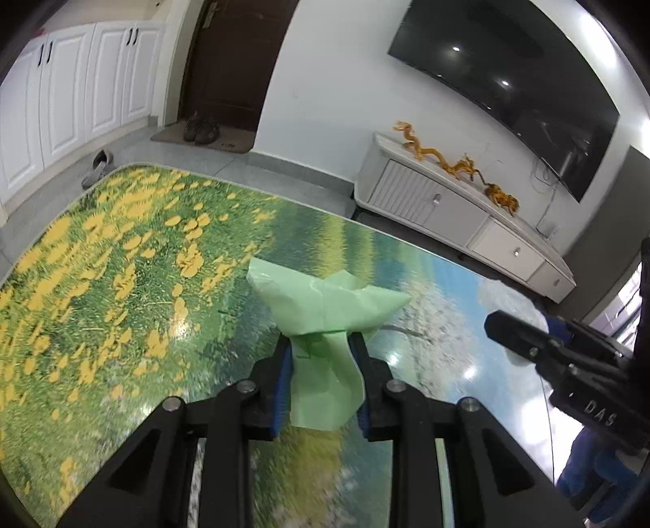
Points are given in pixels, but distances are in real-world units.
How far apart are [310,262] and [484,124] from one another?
1.35 m

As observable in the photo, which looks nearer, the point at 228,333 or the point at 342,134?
the point at 228,333

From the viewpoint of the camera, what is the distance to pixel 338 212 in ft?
3.92

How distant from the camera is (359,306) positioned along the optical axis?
11.1 cm

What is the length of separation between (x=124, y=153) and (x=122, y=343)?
1677 millimetres

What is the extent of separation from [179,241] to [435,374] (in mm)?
229

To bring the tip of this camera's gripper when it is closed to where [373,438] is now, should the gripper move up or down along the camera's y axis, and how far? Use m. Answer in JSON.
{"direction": "down", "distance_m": 0.019}

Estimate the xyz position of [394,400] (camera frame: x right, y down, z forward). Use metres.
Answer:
(0.024, 0.041, 0.072)

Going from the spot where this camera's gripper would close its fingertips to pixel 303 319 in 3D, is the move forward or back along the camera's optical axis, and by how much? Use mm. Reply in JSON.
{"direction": "back", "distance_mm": 25}

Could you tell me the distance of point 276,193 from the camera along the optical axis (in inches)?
45.62

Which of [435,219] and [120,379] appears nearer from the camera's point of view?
[120,379]

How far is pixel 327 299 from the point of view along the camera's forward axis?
10.8 centimetres

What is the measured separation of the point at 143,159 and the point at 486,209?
185.8cm

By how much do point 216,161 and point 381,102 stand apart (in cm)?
94.2

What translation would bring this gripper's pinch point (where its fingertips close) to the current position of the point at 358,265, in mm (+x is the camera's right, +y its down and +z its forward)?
(34, -43, 95)

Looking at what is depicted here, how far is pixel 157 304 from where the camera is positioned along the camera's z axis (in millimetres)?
138

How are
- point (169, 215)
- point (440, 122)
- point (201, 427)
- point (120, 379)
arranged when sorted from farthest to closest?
point (440, 122) → point (169, 215) → point (120, 379) → point (201, 427)

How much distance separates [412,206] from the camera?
3.383ft

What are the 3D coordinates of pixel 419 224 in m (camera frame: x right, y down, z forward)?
(0.457, -0.232, 1.092)

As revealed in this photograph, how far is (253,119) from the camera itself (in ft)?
5.28

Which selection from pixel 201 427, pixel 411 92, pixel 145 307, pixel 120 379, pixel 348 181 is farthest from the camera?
pixel 348 181

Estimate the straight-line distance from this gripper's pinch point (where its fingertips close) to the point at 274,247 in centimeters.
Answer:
10.4

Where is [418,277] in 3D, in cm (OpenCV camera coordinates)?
(9.9, 0.3, 24.2)

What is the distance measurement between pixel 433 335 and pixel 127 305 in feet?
0.78

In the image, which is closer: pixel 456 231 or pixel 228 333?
pixel 228 333

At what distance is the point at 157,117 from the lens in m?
1.39

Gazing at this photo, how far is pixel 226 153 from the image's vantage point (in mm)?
1332
